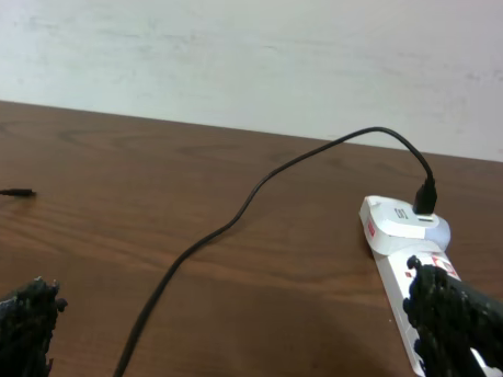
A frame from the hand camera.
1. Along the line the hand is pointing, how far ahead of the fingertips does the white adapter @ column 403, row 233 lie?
191 millimeters.
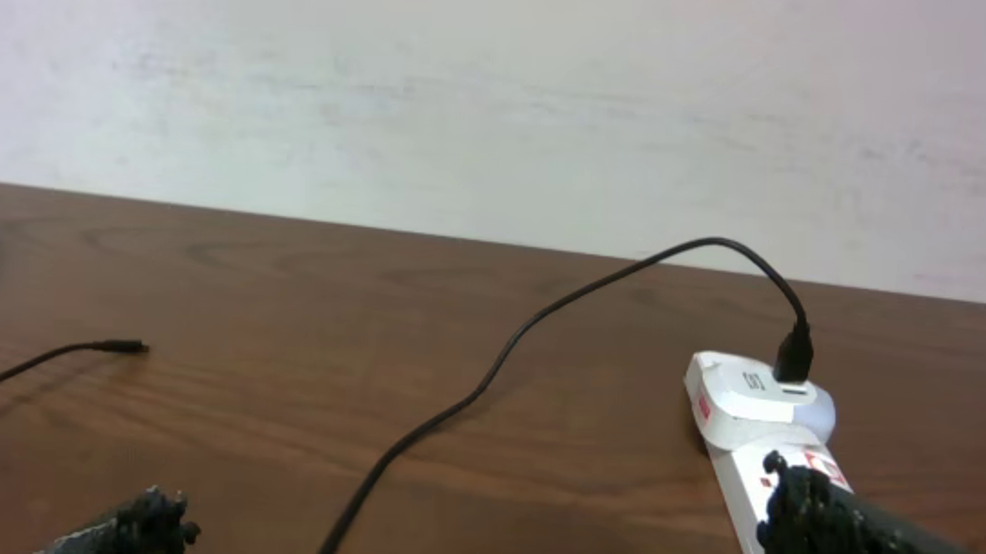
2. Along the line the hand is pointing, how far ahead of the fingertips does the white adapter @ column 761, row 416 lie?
191 millimeters.
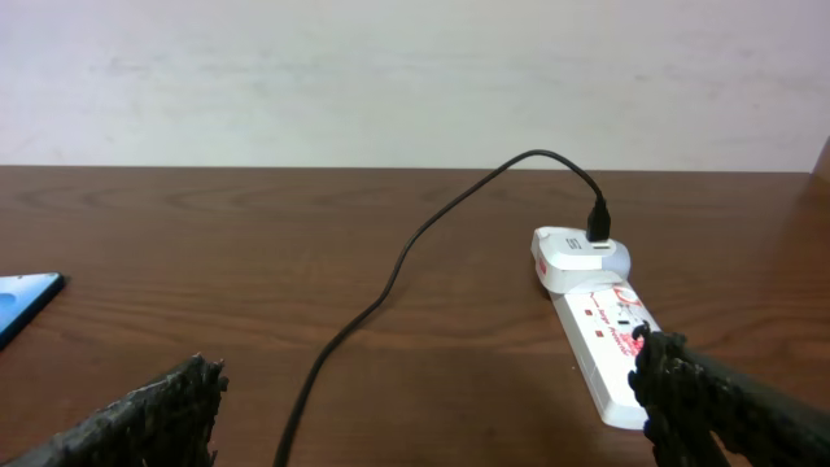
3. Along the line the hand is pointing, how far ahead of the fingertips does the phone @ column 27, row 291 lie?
238 millimeters.
